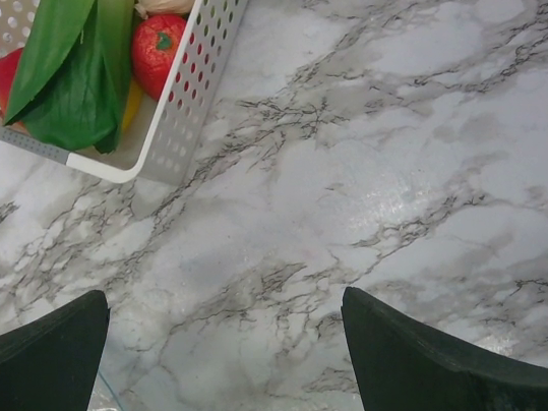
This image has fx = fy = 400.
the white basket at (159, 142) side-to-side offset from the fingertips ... 2.0 in left
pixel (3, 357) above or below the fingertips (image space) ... below
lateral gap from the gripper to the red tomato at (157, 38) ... 2.1 in left
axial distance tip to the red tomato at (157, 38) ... 9.1 in
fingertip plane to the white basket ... 6.6 in
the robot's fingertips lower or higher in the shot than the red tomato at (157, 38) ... lower
